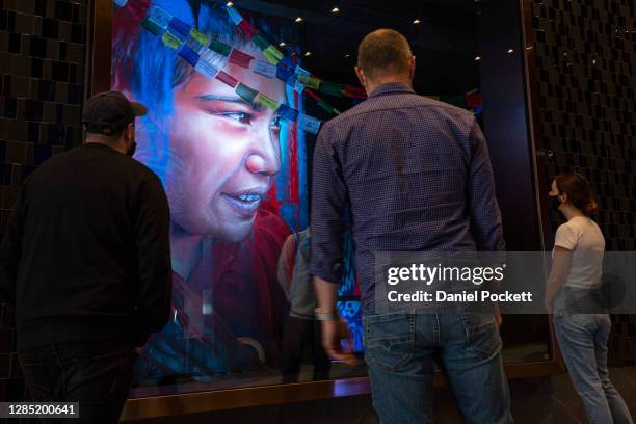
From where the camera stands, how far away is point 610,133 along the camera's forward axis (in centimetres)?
331

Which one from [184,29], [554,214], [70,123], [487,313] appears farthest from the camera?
[554,214]

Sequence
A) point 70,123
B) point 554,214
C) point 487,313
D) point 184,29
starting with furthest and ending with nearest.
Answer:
point 554,214
point 184,29
point 70,123
point 487,313

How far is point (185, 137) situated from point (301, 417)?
1243 mm

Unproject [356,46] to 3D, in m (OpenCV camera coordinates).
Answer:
(0.20, -0.84, 2.88)

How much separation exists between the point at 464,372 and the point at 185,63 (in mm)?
1790

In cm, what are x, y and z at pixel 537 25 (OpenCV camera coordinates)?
(122, -104, 318)

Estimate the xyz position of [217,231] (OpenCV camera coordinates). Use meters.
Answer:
(-0.43, 0.08, 2.43)

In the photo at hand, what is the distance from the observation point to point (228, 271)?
2410 mm

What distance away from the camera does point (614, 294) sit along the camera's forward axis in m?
3.04

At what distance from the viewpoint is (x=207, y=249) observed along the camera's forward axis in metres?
2.38

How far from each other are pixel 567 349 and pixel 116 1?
233cm

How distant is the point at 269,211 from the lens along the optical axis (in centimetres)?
255

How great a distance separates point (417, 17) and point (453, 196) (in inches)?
80.3

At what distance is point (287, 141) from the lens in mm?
2635

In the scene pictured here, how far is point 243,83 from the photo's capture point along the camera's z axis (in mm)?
2578

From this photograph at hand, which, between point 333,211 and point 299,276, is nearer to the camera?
point 333,211

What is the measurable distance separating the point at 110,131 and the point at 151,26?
1032 mm

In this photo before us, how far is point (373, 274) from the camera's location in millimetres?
1250

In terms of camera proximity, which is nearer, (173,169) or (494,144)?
(173,169)

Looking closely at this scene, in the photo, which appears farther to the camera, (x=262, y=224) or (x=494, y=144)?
(x=494, y=144)

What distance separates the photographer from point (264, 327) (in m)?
2.45

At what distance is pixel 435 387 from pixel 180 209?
4.49ft
